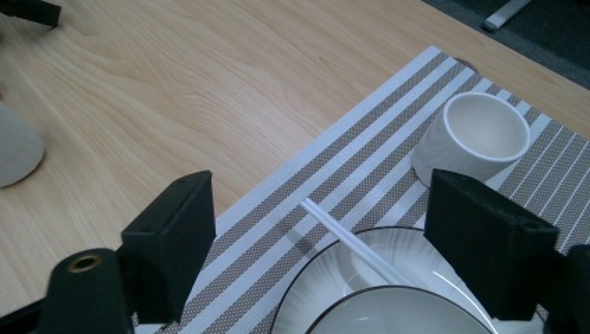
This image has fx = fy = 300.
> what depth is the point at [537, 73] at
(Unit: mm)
348
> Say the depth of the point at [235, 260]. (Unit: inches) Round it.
9
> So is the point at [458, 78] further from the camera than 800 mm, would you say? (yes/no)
no
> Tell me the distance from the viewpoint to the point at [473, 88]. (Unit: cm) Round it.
33
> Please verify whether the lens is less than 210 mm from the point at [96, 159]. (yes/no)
no
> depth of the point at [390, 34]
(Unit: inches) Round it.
15
